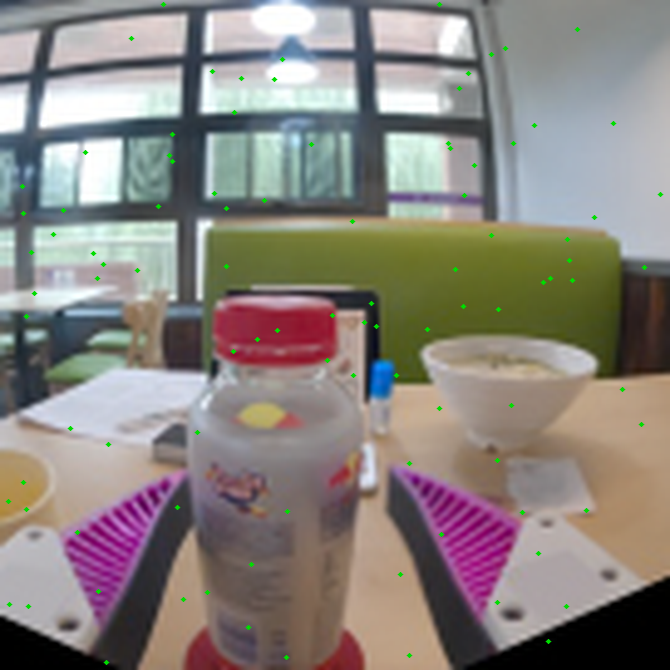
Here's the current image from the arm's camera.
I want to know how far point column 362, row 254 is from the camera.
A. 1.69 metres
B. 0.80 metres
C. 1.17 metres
C
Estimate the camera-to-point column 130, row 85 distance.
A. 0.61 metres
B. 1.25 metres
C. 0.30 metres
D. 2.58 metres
D
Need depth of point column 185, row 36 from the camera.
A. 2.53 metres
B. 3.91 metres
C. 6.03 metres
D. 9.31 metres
A
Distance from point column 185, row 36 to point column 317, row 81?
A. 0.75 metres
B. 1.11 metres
B
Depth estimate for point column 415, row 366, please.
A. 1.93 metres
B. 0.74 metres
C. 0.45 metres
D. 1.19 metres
D
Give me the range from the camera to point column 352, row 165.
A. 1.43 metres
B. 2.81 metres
B
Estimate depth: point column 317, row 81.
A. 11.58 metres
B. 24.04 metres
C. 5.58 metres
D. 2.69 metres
D
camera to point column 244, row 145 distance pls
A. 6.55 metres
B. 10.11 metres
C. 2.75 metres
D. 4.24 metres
C
